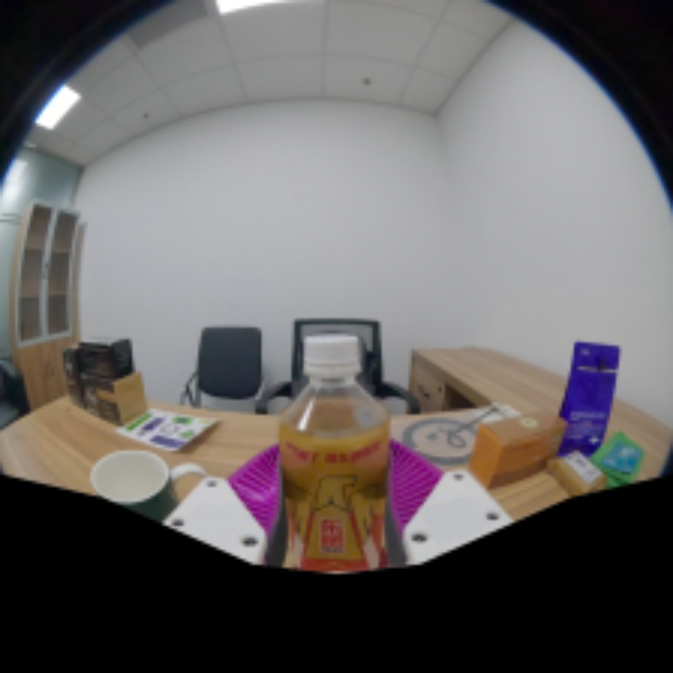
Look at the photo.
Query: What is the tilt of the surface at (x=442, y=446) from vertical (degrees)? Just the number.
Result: 90
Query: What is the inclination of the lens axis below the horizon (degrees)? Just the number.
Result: 8
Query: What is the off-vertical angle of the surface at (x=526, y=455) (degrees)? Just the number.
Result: 0
